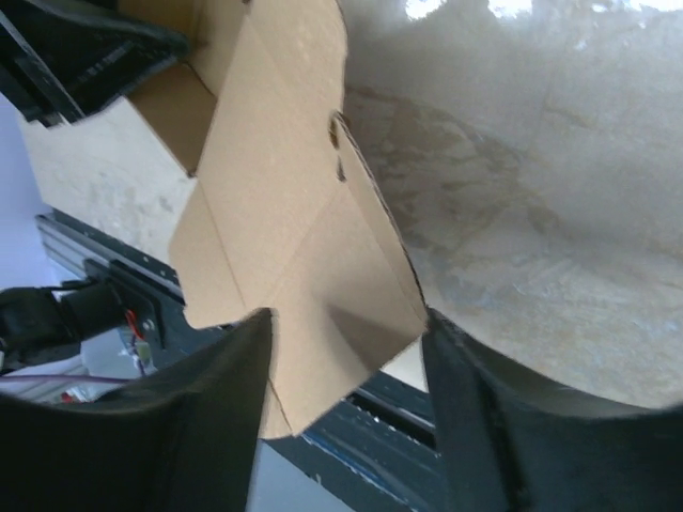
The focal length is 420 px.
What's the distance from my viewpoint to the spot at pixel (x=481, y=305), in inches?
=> 8.9
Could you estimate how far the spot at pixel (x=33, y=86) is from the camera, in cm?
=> 22.9
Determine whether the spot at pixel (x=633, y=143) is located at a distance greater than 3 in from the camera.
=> Yes
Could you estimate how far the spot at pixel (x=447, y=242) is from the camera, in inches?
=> 8.9
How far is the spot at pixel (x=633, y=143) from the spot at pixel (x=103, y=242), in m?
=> 0.590
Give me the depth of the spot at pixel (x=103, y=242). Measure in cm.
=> 56.2
